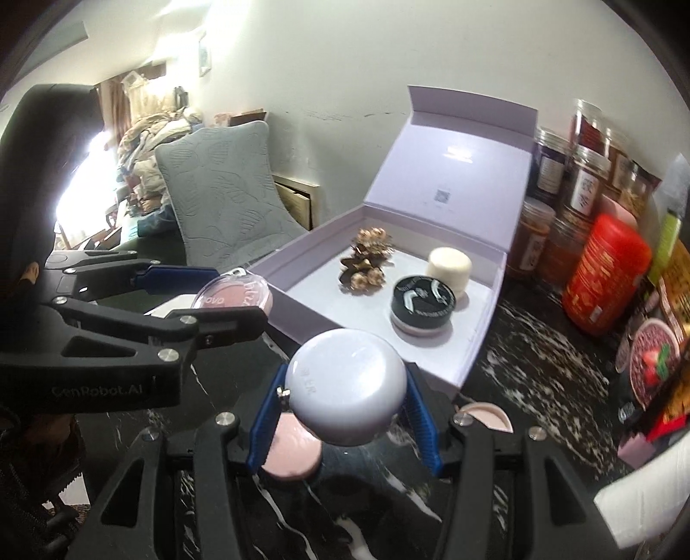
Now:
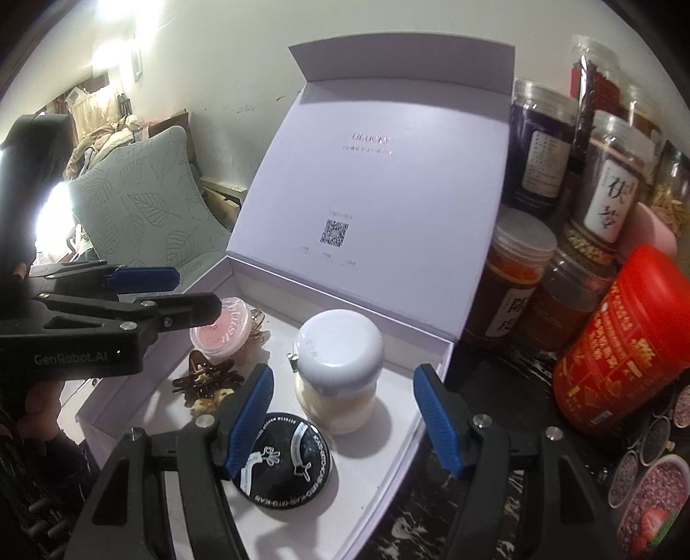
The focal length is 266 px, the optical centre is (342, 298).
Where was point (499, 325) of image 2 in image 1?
[527, 260]
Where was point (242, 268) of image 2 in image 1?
[374, 213]
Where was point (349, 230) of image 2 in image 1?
[450, 195]
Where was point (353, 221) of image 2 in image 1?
[452, 192]
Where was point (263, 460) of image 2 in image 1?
[418, 295]
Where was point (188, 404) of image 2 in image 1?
[344, 280]
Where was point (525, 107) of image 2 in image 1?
[540, 143]
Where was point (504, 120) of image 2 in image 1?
[528, 150]
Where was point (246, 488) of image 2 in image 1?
[410, 308]
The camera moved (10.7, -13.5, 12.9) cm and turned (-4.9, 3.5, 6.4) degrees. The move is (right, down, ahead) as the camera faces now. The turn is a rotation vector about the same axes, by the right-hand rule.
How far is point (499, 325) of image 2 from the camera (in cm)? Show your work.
In image 1: (527, 260)
Lens distortion: too large to triangulate
Depth ≈ 19.8 cm
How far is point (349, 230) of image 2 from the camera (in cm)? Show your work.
In image 1: (450, 195)
Lens distortion: too large to triangulate
Depth ≈ 19.7 cm
